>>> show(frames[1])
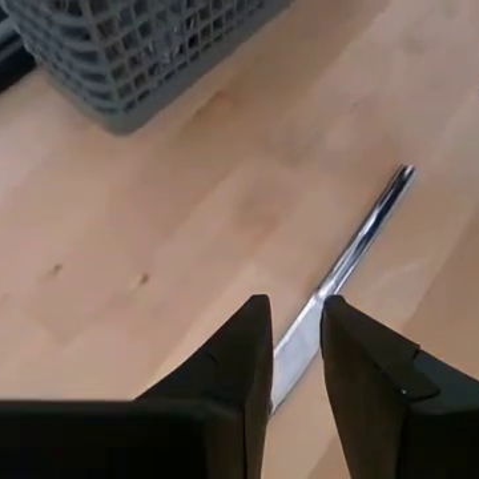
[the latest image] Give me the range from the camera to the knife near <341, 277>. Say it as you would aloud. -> Twenty-six centimetres.
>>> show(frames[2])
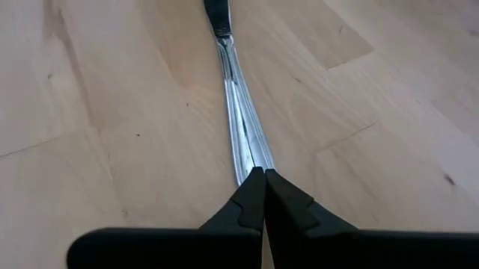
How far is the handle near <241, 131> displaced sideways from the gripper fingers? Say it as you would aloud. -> Left: one centimetre.
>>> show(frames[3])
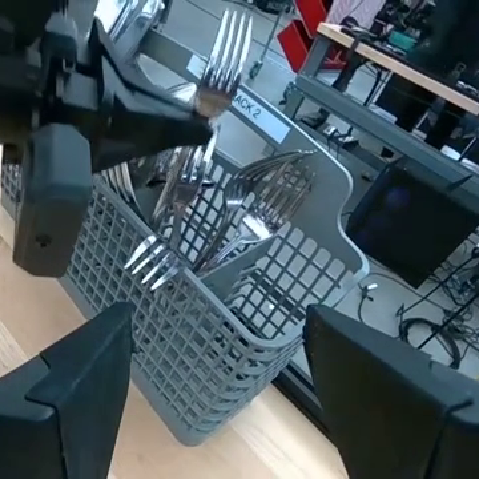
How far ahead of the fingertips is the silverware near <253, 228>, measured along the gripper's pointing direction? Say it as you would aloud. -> Nineteen centimetres.
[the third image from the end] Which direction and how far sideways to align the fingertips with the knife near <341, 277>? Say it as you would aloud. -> Right: four centimetres.
